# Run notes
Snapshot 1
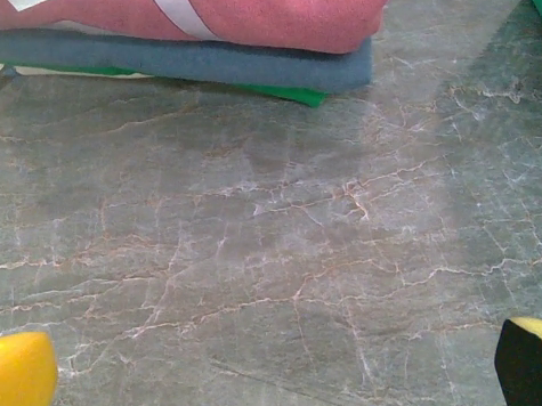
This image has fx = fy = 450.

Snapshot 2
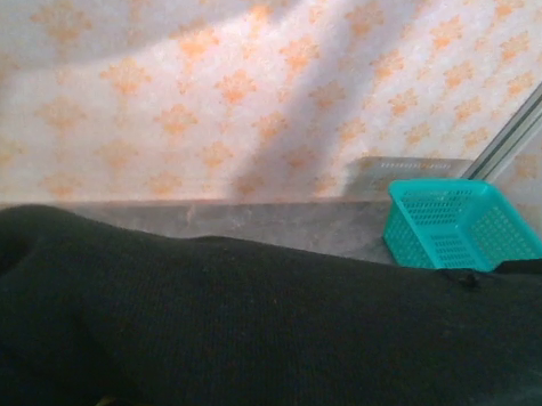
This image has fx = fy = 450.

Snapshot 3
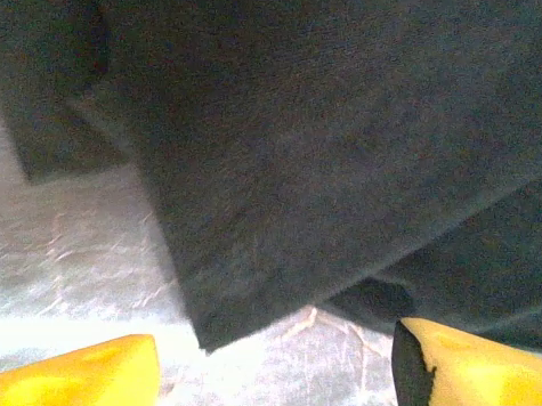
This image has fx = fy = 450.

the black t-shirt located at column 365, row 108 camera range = 15 cm
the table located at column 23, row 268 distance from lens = 11 cm
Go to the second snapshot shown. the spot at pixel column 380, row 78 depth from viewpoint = 66 cm
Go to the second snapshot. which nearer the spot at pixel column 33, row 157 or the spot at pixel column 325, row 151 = the spot at pixel column 33, row 157
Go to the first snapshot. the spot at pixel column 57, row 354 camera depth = 17 cm
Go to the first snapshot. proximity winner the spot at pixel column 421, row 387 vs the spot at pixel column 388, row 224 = the spot at pixel column 421, row 387
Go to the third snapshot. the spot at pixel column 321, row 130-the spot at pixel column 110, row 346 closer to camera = the spot at pixel column 110, row 346
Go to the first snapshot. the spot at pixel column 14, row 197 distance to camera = 22 cm
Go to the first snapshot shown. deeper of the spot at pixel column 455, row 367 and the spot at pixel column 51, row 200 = the spot at pixel column 51, row 200
